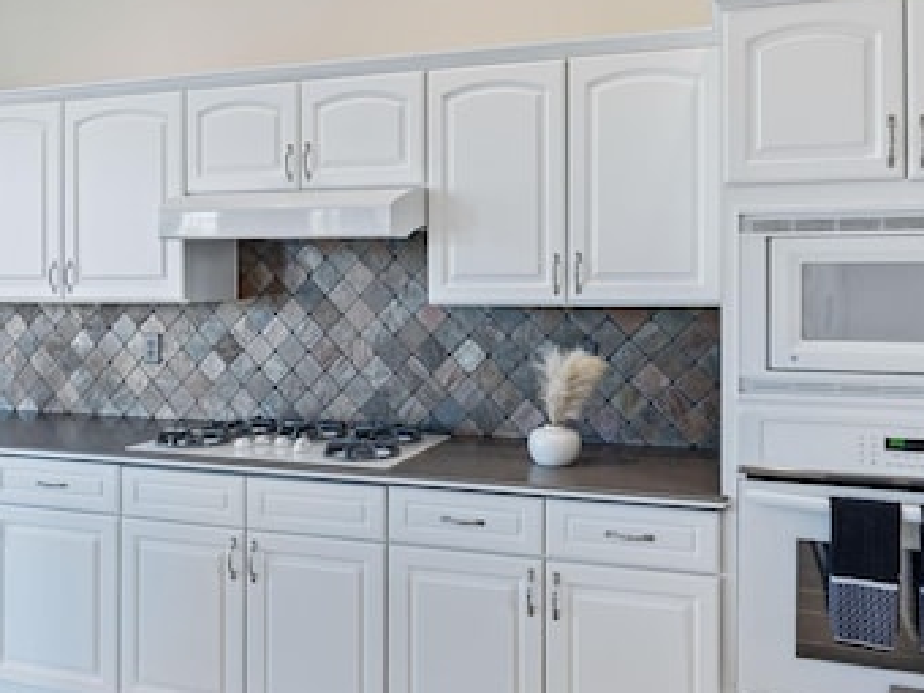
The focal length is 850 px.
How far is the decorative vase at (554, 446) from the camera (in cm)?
262.3
